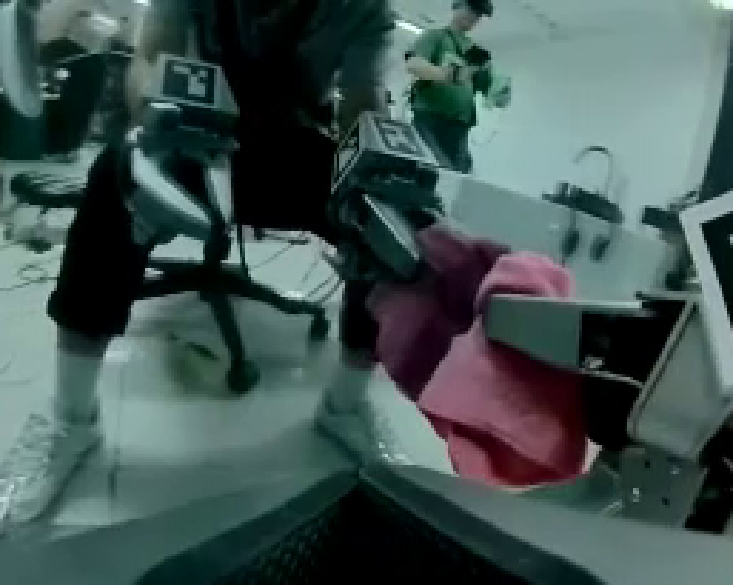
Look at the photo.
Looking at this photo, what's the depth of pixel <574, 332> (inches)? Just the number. 7.1
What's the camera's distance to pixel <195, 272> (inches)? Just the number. 42.0
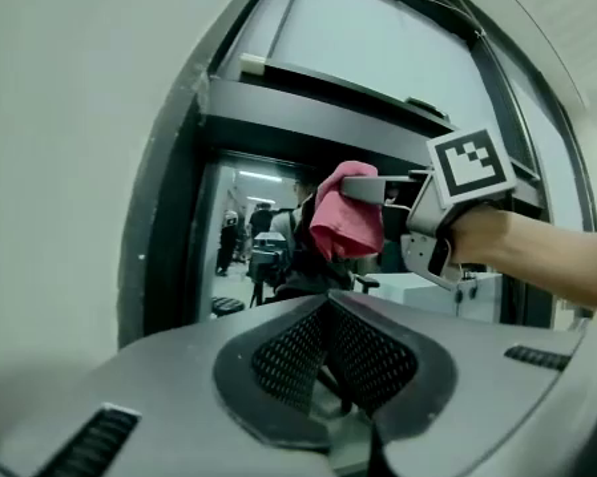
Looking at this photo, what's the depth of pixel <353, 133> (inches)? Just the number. 9.2
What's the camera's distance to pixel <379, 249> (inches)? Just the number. 9.2
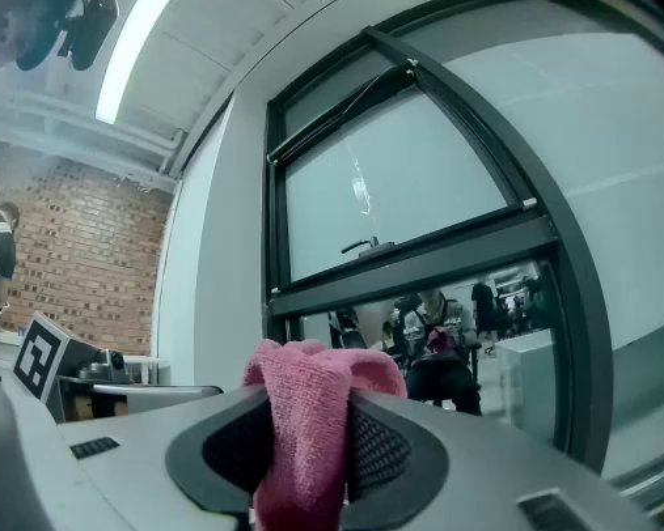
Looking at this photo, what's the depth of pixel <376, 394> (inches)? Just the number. 3.3
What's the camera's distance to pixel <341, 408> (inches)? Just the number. 3.0
